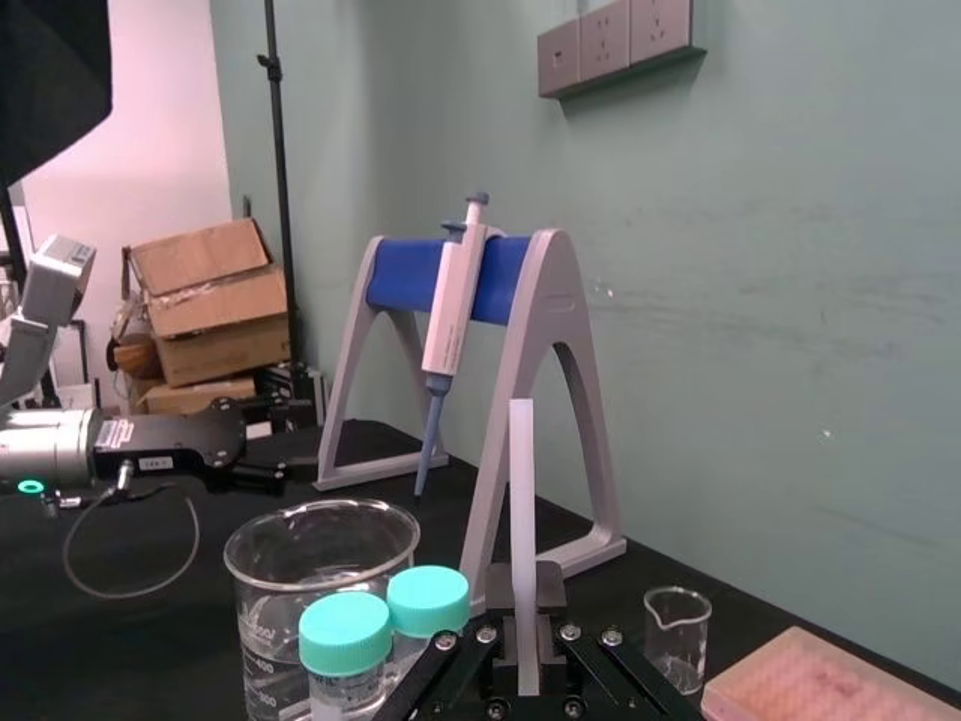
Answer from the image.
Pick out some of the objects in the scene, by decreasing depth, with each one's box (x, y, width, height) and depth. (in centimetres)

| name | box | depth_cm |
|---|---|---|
| cardboard box | [131, 219, 159, 169] | 173.2 |
| cardboard box | [140, 377, 115, 38] | 171.1 |
| black softbox | [0, 0, 113, 290] | 103.9 |
| wall power socket | [538, 0, 171, 99] | 74.0 |
| white pipette | [414, 192, 76, 311] | 45.7 |
| blue white pipette stand | [315, 230, 311, 383] | 41.2 |
| small glass beaker | [644, 586, 68, 109] | 36.5 |
| small glass beaker | [224, 500, 196, 221] | 32.2 |
| pink pipette tip box | [701, 628, 260, 93] | 29.1 |

